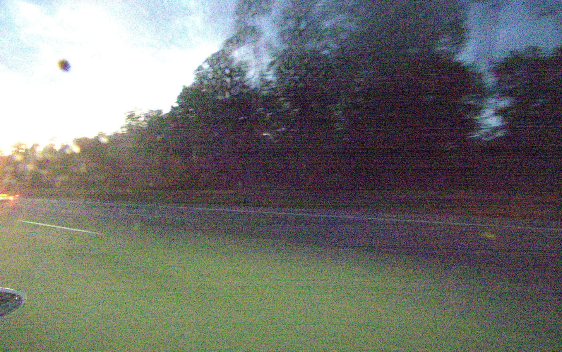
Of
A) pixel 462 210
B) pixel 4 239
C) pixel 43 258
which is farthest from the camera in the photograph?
pixel 462 210

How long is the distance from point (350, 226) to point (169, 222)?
6.82m

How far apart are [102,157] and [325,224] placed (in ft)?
243

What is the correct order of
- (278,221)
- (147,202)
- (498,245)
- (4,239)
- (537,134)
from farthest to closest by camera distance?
1. (537,134)
2. (147,202)
3. (278,221)
4. (4,239)
5. (498,245)

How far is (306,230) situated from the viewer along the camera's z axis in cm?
930

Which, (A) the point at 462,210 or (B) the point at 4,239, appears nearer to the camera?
(B) the point at 4,239

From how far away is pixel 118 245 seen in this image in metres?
7.19

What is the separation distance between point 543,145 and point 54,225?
69520 mm

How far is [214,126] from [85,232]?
4780cm

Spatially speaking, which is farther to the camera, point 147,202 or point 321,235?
point 147,202

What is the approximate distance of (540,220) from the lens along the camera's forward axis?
38.0ft

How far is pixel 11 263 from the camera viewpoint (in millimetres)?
5540

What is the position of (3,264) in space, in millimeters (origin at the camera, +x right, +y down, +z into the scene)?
(-5262, 1514, 5449)

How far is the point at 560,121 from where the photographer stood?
51531 mm

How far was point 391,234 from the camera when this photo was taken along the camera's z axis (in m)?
8.42

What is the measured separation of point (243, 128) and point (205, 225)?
3855 cm

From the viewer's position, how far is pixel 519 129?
2053 inches

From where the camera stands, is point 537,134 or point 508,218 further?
point 537,134

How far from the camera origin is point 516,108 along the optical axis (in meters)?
53.4

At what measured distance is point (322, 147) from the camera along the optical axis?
27.1 meters

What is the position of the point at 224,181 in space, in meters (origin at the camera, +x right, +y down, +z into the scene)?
(-9.90, -0.05, 50.32)

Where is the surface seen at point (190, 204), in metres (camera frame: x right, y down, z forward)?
(-6.69, 1.60, 21.18)

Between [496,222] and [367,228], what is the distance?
18.0 feet
